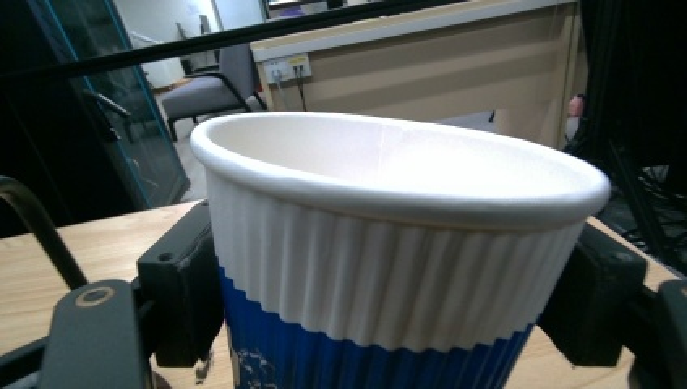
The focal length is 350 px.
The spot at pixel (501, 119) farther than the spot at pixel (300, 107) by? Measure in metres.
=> The depth of the spot at pixel (501, 119) exceeds that of the spot at pixel (300, 107) by 0.58 meters.
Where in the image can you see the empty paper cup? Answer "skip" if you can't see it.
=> (389, 243)
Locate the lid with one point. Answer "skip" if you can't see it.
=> skip
